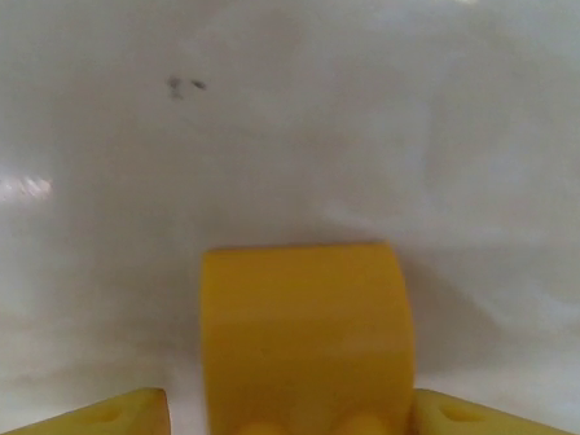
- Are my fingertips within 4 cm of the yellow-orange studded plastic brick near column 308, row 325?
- yes
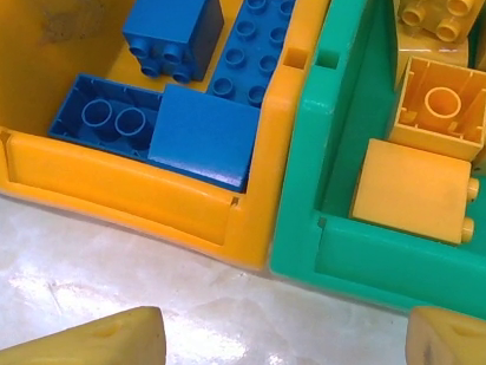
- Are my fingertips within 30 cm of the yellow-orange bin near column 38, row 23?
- yes
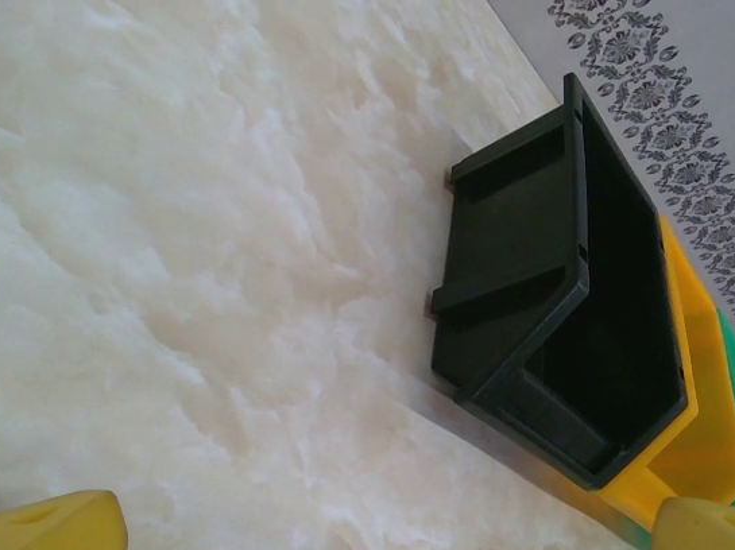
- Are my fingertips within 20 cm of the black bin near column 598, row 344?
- no
